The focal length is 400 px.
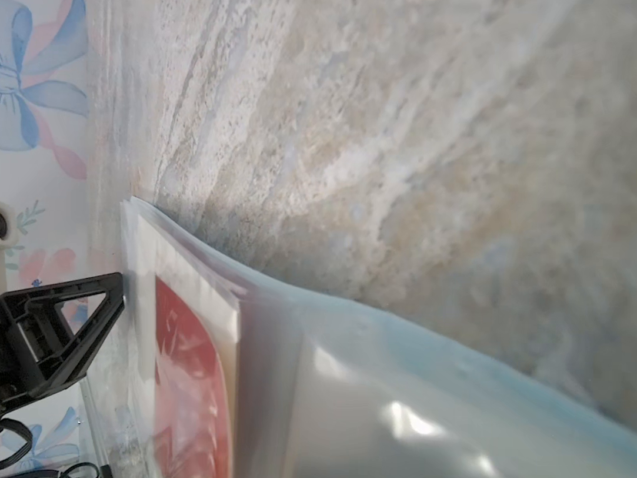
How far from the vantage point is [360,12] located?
0.339 ft

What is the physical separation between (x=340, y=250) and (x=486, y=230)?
0.038 meters

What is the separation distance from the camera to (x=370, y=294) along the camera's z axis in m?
0.102

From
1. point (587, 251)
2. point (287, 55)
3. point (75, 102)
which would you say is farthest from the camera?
point (75, 102)

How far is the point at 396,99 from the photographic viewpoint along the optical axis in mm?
96

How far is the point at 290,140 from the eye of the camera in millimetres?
124

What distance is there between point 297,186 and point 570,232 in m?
0.069

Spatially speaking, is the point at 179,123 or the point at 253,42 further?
the point at 179,123

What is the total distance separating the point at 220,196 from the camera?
160 millimetres

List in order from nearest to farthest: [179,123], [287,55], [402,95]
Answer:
1. [402,95]
2. [287,55]
3. [179,123]

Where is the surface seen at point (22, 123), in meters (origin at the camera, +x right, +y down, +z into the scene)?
(-0.330, -0.123, 0.396)

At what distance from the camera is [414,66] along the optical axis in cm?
9.3

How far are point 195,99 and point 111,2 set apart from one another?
0.174 meters

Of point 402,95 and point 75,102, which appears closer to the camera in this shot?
point 402,95

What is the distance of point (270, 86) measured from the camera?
5.16 inches

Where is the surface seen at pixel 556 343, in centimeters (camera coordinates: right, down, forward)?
(3.7, 1.6, 7.3)

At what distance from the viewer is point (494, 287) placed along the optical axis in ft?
0.263

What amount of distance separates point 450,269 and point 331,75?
0.056 metres

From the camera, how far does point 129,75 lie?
0.251 m

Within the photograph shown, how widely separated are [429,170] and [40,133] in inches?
18.84

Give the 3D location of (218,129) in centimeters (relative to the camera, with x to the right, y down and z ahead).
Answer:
(-4.2, -4.1, 16.0)

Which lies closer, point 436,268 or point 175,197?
point 436,268

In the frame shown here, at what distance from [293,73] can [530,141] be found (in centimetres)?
7.0
